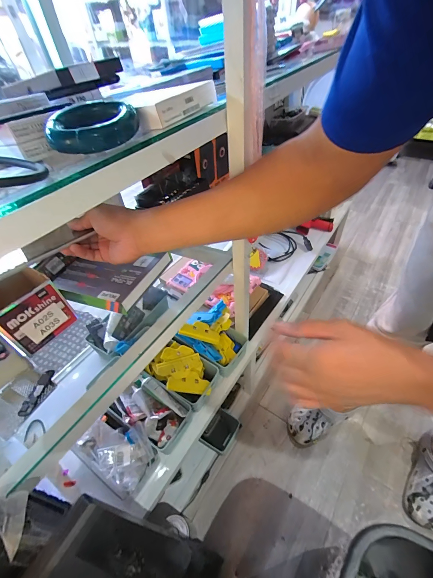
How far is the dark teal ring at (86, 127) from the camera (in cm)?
27.0
